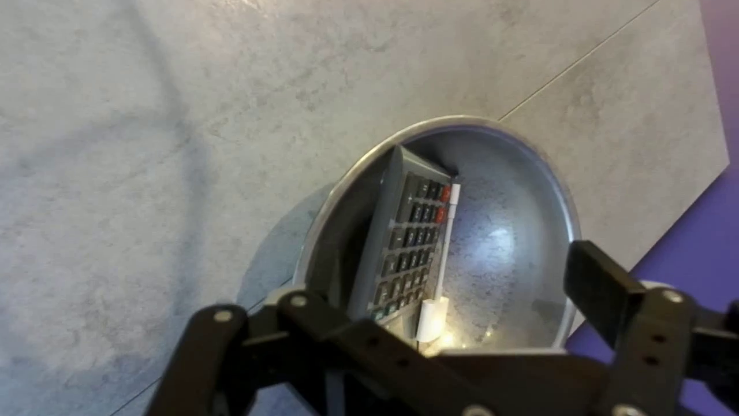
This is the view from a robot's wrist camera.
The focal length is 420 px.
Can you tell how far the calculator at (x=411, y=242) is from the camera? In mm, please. 241 mm
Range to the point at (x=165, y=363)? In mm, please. 243 mm
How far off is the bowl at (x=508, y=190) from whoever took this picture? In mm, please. 284 mm
